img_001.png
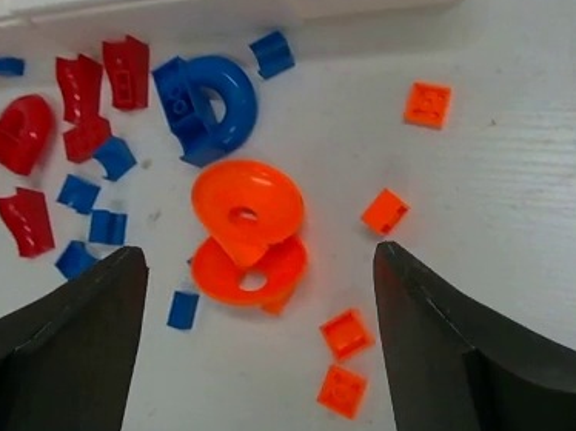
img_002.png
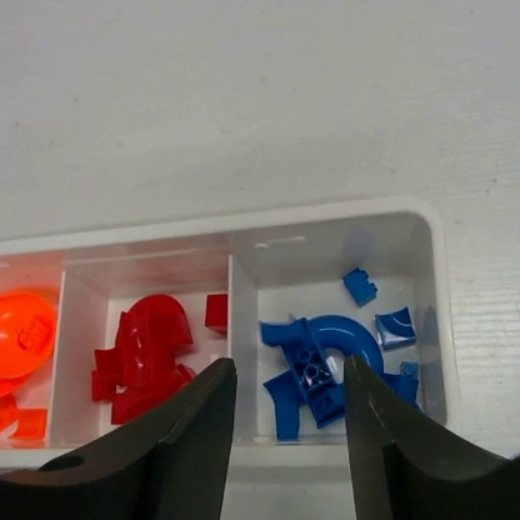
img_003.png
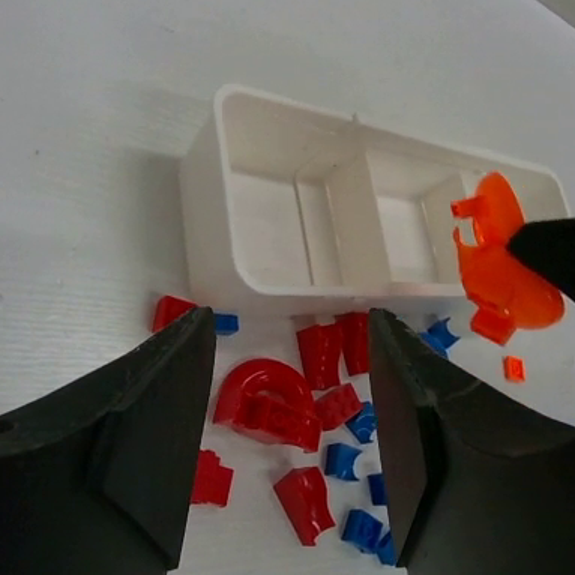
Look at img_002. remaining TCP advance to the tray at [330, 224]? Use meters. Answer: 0.069
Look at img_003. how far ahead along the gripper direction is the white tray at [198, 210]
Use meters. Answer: 0.106
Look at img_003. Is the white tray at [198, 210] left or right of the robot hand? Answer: left
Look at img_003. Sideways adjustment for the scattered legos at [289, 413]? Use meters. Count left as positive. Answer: 0.009
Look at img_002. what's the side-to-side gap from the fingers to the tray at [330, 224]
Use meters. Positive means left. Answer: -0.015
